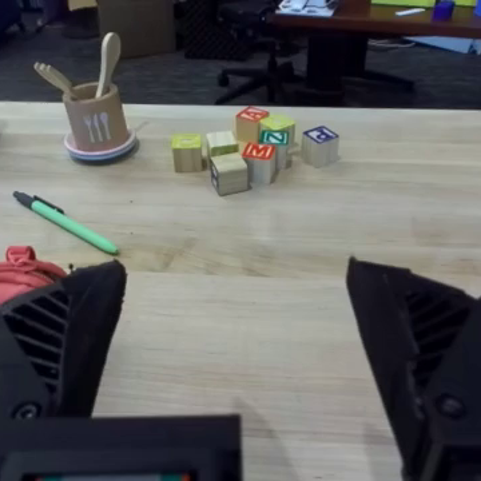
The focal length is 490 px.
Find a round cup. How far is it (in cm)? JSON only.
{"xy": [98, 120], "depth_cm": 51.1}
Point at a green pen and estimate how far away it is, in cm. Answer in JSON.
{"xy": [38, 205], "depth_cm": 46.7}
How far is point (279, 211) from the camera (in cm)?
46.7
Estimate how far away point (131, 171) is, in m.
0.526
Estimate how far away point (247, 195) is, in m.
0.487
